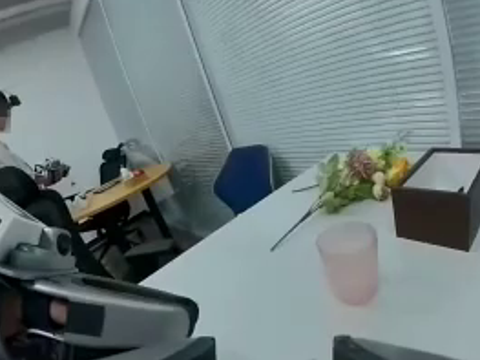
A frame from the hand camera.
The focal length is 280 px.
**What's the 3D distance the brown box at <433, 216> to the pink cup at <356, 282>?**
17.1 cm

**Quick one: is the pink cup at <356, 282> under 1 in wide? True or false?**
false

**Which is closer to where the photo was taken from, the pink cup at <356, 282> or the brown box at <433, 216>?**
the pink cup

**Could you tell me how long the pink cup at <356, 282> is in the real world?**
10.8 cm

